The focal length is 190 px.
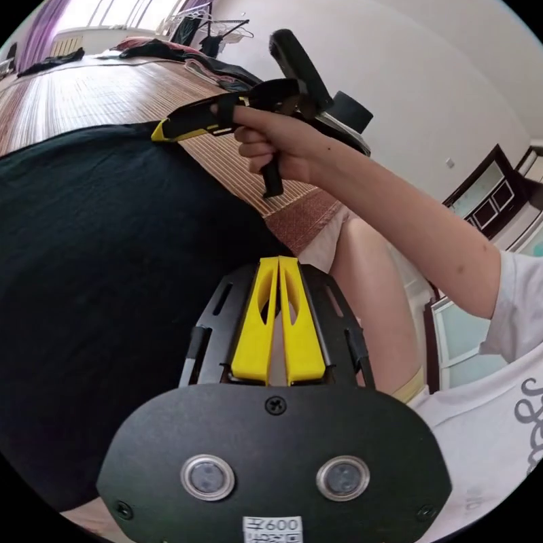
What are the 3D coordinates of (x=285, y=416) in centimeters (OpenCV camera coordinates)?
(0.4, 4.1, 4.5)

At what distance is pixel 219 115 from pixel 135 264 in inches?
6.61

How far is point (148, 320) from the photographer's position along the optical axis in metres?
0.119

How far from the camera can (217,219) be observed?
193 mm

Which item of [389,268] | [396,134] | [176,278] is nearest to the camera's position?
[176,278]

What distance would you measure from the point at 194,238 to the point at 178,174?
0.311 ft

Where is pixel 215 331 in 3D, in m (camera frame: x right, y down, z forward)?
(-0.024, 0.025, 0.077)

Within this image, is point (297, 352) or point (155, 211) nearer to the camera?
point (297, 352)

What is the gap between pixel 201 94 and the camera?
17.40 inches

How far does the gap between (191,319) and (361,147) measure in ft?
3.235

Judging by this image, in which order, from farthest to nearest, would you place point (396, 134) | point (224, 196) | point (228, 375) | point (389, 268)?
point (396, 134) → point (389, 268) → point (224, 196) → point (228, 375)

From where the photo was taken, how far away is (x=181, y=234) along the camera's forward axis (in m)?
0.165

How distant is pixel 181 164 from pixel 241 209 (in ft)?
0.331

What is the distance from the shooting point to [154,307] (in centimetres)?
12.6

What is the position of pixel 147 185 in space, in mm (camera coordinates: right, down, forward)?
(-134, -90, 166)

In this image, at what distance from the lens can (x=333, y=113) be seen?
5.817ft

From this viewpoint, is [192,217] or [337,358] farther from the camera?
[192,217]

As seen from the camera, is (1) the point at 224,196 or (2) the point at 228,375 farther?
(1) the point at 224,196

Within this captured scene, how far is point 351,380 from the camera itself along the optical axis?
0.059 meters

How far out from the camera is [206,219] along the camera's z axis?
18.5 cm

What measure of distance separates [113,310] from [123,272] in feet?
0.100

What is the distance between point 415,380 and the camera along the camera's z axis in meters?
0.244
